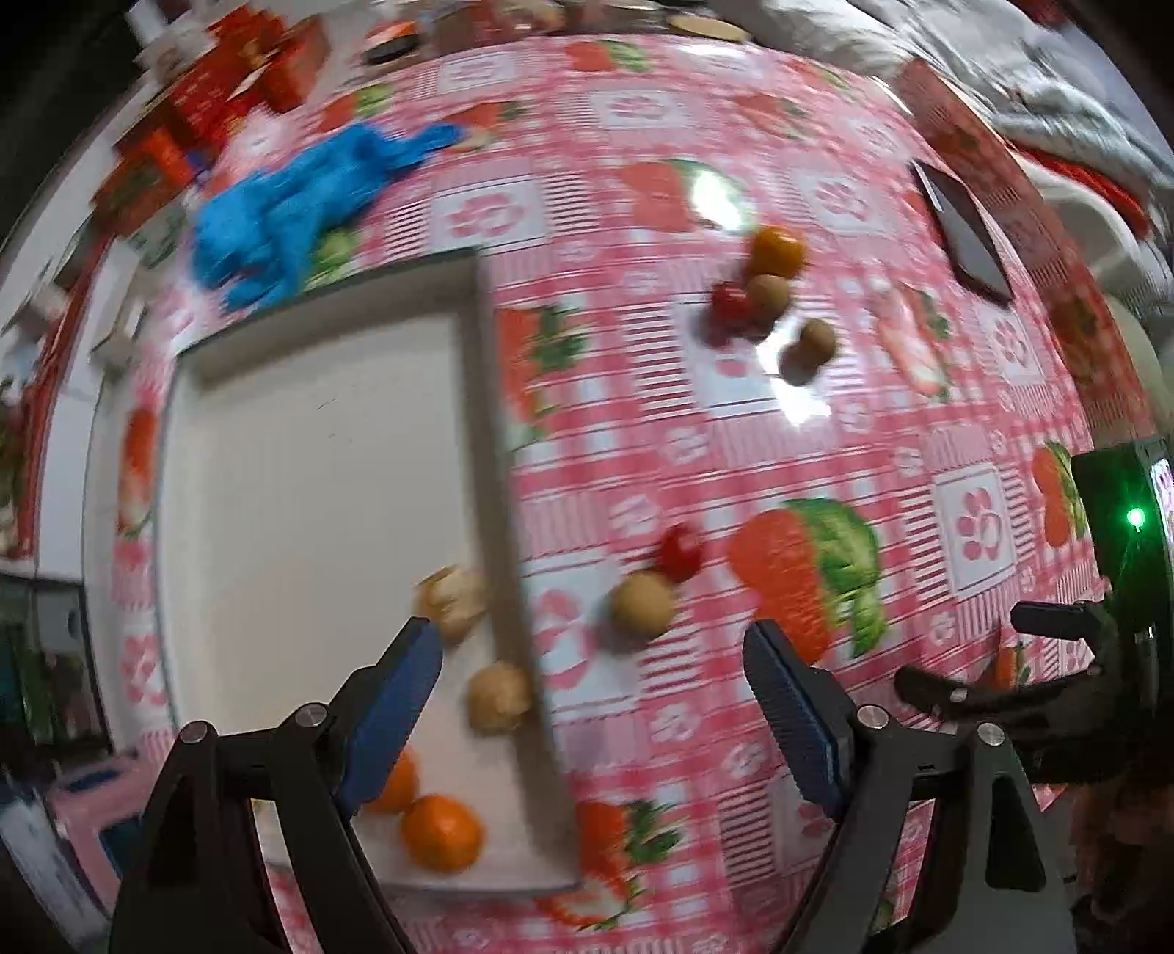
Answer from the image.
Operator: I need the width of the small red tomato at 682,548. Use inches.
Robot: 0.8 in.
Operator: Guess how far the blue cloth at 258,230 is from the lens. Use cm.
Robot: 21.3 cm.
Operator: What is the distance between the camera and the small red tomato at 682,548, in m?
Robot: 0.180 m.
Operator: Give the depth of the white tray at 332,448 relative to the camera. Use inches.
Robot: 7.9 in.
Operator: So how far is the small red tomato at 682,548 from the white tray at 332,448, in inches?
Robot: 6.9 in.
